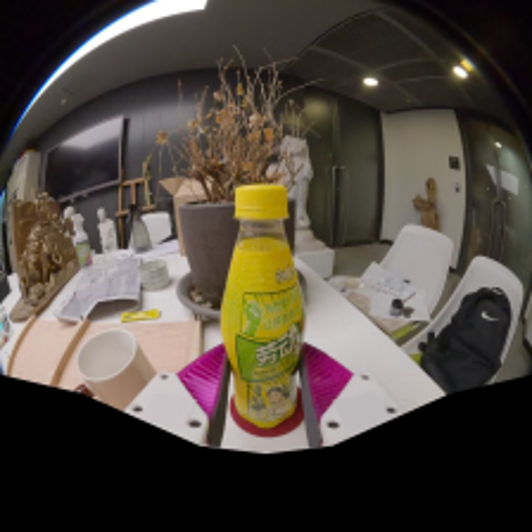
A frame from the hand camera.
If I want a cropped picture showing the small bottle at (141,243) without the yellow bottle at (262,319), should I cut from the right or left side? Right
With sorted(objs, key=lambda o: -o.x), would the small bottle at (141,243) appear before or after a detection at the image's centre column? After
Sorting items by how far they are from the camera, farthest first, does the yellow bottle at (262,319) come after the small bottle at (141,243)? Yes
